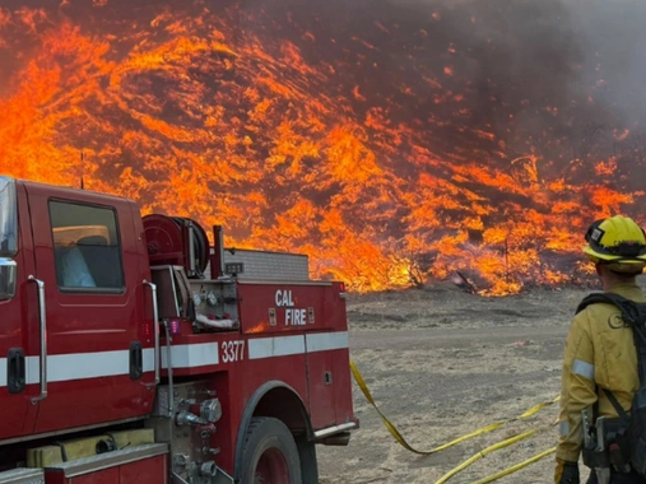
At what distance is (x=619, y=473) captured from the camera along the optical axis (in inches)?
130

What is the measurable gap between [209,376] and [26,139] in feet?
85.9

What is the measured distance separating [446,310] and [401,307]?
1719mm

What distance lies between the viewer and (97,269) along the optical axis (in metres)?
4.61

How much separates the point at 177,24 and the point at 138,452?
3221 centimetres

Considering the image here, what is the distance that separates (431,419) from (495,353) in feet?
24.7

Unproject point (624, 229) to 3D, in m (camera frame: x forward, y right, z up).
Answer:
(3.51, 1.33, 0.05)

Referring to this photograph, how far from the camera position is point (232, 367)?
5306 millimetres

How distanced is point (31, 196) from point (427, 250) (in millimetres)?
30944

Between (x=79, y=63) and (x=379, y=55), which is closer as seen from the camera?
(x=79, y=63)

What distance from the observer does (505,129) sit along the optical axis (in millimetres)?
38425

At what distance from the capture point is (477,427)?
33.7ft

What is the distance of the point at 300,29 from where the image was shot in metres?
37.4

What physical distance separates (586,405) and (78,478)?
2.49 m

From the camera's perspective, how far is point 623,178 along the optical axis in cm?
3813

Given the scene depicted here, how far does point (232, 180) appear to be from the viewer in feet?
109

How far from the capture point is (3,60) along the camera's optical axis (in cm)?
3070

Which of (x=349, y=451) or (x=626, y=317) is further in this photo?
(x=349, y=451)

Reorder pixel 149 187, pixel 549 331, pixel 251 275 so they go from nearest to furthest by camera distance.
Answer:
pixel 251 275 < pixel 549 331 < pixel 149 187

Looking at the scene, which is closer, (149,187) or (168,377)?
(168,377)

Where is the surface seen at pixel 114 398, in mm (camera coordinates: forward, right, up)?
(4522, -1173, -876)

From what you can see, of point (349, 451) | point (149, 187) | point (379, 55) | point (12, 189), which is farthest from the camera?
point (379, 55)

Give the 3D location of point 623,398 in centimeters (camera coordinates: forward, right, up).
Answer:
(329, 124, -64)
